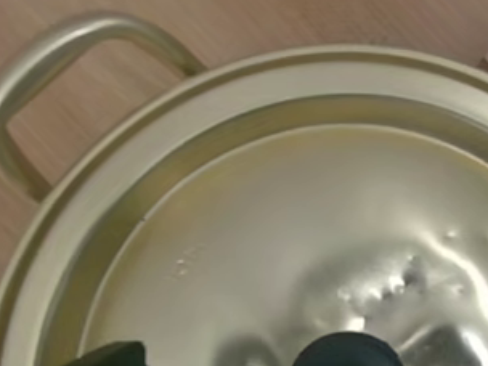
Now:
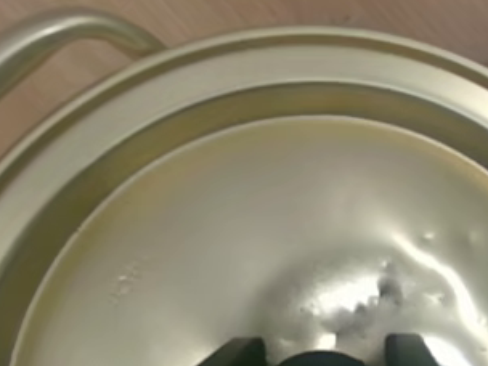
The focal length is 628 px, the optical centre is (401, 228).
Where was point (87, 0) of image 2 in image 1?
[108, 5]
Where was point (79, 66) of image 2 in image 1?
[101, 67]
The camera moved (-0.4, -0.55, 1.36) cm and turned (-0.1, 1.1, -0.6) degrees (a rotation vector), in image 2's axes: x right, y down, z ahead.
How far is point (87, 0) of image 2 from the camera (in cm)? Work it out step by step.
In image 1: (108, 5)
Lens distortion: small
Corrected for the turn = (108, 5) rotated by (0.1, -1.1, 0.6) degrees = (95, -1)
Parallax in x = 95 - 87 = 8 px, too small to triangulate
Depth by eye ~ 22.4 cm
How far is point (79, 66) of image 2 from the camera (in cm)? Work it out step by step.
In image 1: (101, 67)
Lens distortion: small
Corrected for the turn = (101, 67) rotated by (0.1, -1.1, 0.6) degrees = (88, 61)
Parallax in x = 88 - 79 = 9 px, too small to triangulate
Depth by eye ~ 21.9 cm
